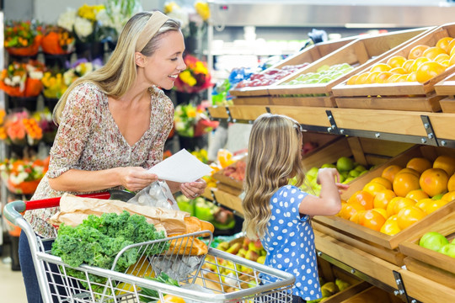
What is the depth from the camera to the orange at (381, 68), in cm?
274.6
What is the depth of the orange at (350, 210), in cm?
271.9
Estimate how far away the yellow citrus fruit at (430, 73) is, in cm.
227.7
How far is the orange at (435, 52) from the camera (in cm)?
265.2
